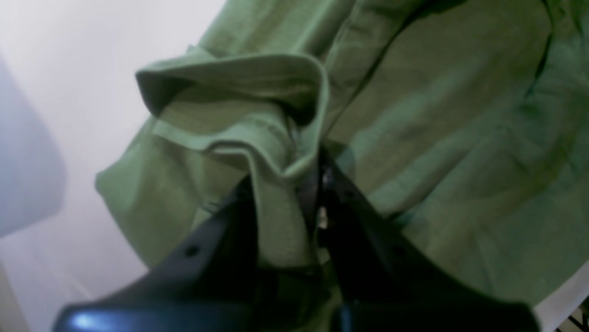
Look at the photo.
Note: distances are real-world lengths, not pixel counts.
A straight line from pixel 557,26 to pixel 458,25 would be 2 inches long.
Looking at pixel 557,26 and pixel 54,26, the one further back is pixel 54,26.
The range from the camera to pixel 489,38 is 5 inches.
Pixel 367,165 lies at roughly 6 inches from the camera.
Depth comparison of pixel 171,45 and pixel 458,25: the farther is pixel 171,45.
